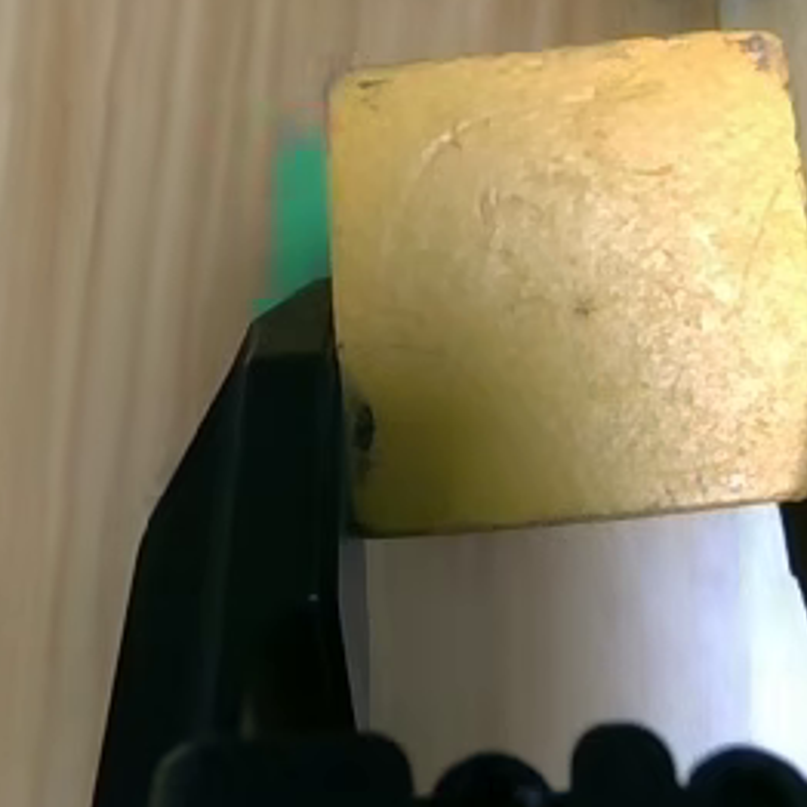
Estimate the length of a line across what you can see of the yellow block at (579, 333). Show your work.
Actual size ≈ 4.0 cm
Edges: (552, 52), (598, 515)
Size in pixels = sqrt((598 - 552)^2 + (515 - 52)^2) = 465 px
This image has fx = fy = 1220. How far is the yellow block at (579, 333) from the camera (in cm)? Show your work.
Distance from the camera = focal length * actual size / size in pixels = 1220 * 4.0 / 465 = 10.5 cm
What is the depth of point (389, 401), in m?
0.104
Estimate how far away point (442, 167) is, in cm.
10.6
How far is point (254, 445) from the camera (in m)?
0.096
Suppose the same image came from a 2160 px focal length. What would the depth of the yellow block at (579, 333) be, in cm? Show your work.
Distance from the camera = focal length * actual size / size in pixels = 2160 * 4.0 / 465 = 18.6 cm
